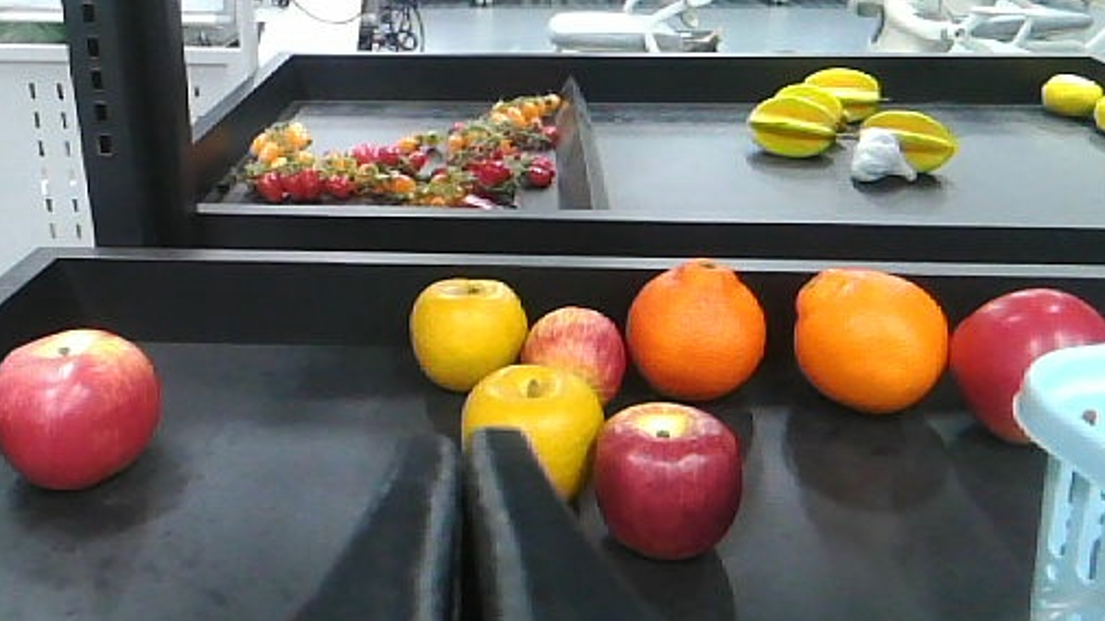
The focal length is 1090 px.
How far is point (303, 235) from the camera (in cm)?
92.1
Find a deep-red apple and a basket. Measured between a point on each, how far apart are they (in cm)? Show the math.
Deep-red apple: at (75, 394), depth ≈ 61.8 cm
Basket: at (1101, 405), depth ≈ 46.5 cm
Gap in the image plane ≈ 48.7 cm
Depth gap = 61.8 − 46.5 = 15.3 cm
Total distance = √(gap in the image plane² + depth gap²) = √(48.7² + 15.3²) = 51.0 cm
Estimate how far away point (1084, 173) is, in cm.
124.2
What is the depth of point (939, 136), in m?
1.208
